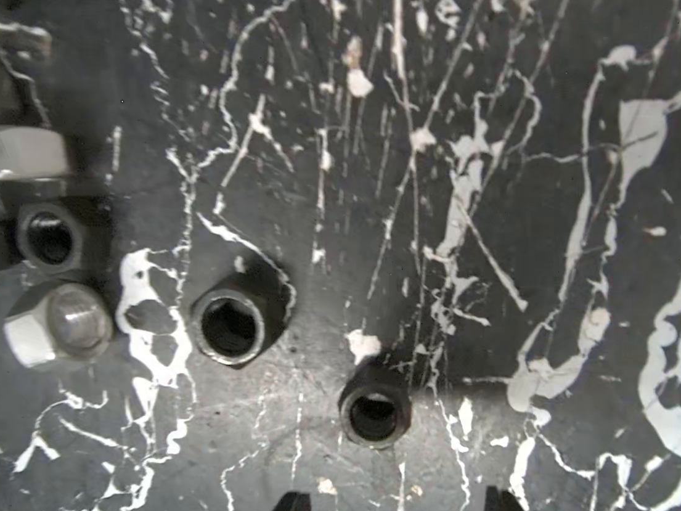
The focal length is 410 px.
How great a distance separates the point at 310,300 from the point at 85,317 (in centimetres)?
7.1

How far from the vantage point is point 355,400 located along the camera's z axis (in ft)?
0.410

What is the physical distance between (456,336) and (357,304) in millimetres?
32

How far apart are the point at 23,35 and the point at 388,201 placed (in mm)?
119

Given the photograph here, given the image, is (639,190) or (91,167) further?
(91,167)

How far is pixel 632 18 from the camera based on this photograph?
0.103 m

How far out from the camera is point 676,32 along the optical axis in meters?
0.101

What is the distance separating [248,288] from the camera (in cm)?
12.6

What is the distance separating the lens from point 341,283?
131mm

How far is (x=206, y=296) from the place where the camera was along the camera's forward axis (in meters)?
0.126

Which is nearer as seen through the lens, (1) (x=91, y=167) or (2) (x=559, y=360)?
(2) (x=559, y=360)

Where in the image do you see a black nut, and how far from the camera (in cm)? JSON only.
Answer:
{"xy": [376, 408], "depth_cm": 12.9}

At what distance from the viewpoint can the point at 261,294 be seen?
0.416 feet

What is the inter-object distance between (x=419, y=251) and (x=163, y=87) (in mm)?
89

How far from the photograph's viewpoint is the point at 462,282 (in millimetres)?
122

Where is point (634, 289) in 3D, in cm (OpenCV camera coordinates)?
(8.7, 0.9, 11.1)

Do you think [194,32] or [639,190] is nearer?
[639,190]

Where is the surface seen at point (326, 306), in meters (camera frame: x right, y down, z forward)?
(-0.004, 0.015, 0.133)
